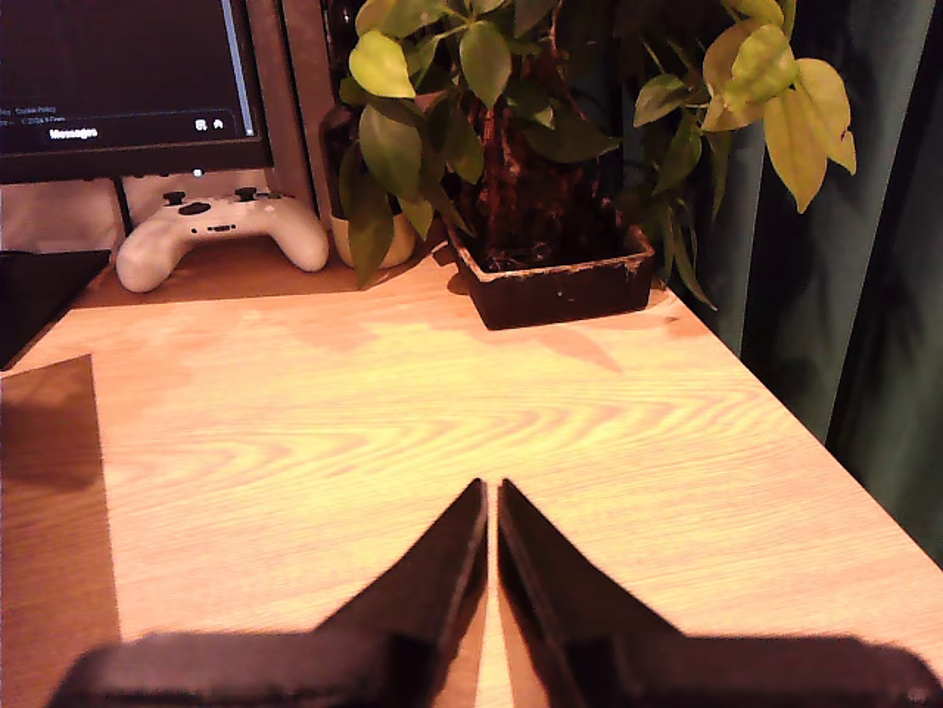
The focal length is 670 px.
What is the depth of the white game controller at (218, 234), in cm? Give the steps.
True size: about 15.0 cm
Endpoints: (121, 246), (318, 222)
Size in the image = sqrt((318 - 121)^2 + (246 - 222)^2) = 198 px
Depth = focal length * true size / size in the image = 670 * 15.0 / 198 = 50.8 cm
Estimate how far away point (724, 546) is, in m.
0.29
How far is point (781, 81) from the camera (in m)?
0.36
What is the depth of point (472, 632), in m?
0.10
